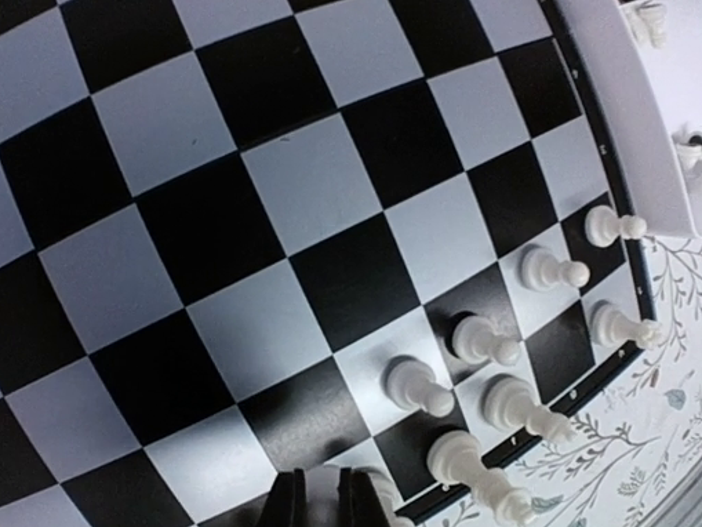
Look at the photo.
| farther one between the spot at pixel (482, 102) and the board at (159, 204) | The spot at pixel (482, 102). |
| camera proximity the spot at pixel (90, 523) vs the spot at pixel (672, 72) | The spot at pixel (90, 523). |
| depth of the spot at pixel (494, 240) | 0.150 m. |
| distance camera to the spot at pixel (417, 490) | 0.150 m. |
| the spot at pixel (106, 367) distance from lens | 0.116 m. |
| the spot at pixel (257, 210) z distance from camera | 0.126 m. |
